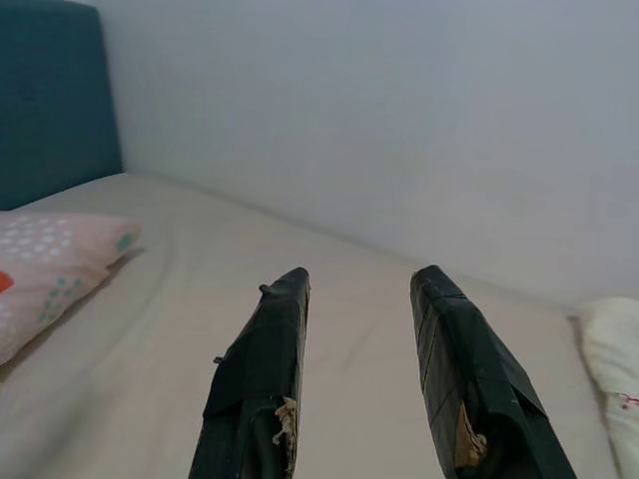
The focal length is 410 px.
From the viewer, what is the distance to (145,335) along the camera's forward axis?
0.629 metres

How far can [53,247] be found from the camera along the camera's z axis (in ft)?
2.037

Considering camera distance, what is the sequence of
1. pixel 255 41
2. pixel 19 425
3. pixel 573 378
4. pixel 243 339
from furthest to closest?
1. pixel 255 41
2. pixel 573 378
3. pixel 19 425
4. pixel 243 339

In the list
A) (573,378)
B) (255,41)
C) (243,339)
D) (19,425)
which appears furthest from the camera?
(255,41)

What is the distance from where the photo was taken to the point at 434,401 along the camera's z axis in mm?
82

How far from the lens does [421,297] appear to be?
0.092 m

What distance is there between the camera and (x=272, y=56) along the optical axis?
0.854 metres

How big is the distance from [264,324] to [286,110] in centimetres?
86.2

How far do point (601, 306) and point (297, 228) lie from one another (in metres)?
0.610

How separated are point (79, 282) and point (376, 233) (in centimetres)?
56.9

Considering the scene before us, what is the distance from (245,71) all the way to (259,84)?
0.043m

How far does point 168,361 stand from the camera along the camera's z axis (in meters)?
0.590

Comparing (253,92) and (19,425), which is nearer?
(19,425)

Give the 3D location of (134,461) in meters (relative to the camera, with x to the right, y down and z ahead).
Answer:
(-0.213, 0.260, 0.468)

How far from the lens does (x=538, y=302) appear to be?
31.49 inches

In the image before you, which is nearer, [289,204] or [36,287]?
[36,287]

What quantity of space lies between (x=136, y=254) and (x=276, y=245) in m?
0.279

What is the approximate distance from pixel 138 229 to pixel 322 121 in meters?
0.427

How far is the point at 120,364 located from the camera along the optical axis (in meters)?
0.577

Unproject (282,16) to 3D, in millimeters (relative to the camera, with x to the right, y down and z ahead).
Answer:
(-76, -442, 818)

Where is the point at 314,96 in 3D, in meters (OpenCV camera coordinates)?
(-0.012, -0.290, 0.848)

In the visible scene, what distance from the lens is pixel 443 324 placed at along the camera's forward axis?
0.250ft

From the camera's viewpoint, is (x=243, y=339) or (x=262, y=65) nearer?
(x=243, y=339)
